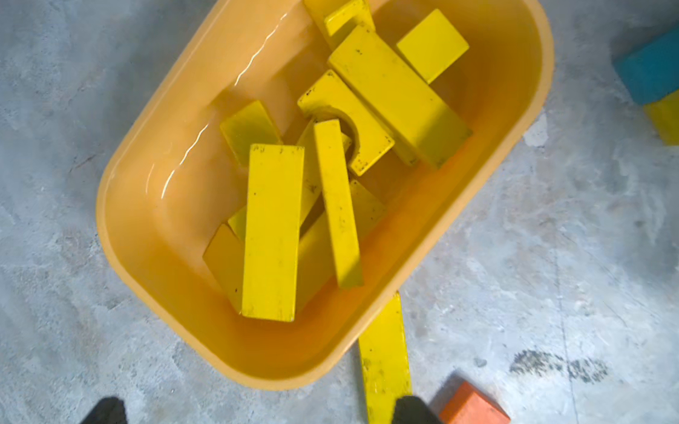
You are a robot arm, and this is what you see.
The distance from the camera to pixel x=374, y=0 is 0.27 metres.
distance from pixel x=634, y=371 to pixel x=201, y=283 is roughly 0.28 metres
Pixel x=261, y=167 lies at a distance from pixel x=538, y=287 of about 0.19 metres.
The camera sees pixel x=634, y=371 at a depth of 0.30 metres.
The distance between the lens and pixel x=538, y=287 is 0.30 metres.
